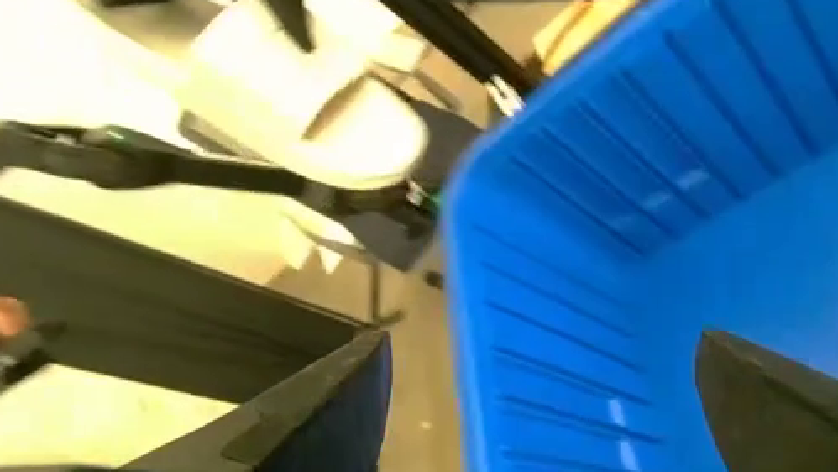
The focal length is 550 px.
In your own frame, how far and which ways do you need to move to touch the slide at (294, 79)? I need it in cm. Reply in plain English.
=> Roughly 12.3 centimetres to the left, 4.3 centimetres up and 21.9 centimetres forward.
